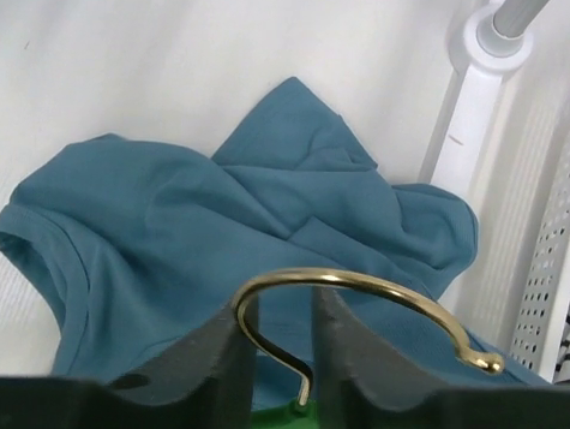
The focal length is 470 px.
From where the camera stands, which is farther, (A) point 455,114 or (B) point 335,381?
(A) point 455,114

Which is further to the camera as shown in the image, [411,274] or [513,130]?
[513,130]

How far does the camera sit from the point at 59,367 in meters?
0.321

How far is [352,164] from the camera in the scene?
342 millimetres

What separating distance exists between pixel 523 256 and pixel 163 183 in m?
0.276

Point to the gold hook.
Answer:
[393, 290]

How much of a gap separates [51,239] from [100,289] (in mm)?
49

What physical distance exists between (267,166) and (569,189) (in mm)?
211

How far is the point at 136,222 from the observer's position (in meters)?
0.326

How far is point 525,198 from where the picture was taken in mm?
367

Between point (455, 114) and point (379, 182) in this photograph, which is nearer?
point (379, 182)

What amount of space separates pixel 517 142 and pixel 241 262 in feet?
0.797

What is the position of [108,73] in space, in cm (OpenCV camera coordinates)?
(-13.7, -10.9, 36.9)

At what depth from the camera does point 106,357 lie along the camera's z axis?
32.5 centimetres

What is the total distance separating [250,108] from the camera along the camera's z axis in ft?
1.210

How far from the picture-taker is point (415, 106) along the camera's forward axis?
1.230 feet

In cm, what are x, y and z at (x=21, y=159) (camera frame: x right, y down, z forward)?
(-19.8, -4.1, 35.6)

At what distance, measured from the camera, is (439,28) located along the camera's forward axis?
0.386 m
